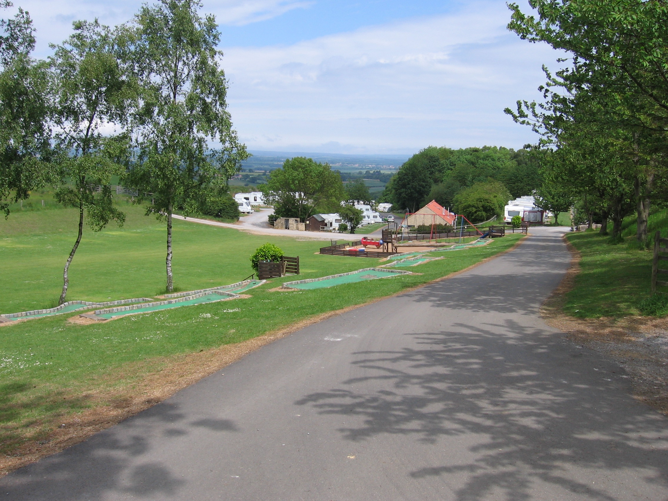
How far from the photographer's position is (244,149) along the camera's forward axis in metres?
21.9

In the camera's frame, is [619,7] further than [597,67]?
No

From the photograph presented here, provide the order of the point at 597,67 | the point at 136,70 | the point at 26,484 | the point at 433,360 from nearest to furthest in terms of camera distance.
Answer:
1. the point at 26,484
2. the point at 433,360
3. the point at 597,67
4. the point at 136,70

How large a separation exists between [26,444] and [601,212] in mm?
37784

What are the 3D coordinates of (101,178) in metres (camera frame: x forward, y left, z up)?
(18.64, 8.30, 2.59)

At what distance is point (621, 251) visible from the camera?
2398cm

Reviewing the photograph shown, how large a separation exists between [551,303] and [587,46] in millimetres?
6352

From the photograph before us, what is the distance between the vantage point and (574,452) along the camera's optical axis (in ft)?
17.6

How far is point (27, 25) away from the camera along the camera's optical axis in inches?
555

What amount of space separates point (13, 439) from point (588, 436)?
21.1 ft

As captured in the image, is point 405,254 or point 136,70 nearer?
point 136,70

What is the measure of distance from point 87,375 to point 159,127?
46.6 ft

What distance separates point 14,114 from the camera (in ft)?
56.2

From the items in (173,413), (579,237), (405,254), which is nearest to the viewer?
(173,413)

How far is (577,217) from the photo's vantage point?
184 feet

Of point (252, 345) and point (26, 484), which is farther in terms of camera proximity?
point (252, 345)

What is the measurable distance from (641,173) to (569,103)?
19.5ft

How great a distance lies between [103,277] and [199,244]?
2808cm

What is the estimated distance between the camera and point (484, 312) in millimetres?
12656

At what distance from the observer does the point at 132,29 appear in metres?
20.5

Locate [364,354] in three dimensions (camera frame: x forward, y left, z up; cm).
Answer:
(905, -53, -181)

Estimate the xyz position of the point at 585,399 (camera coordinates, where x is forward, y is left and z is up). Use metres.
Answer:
(6.84, -3.31, -1.95)

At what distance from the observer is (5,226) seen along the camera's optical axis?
2137 inches
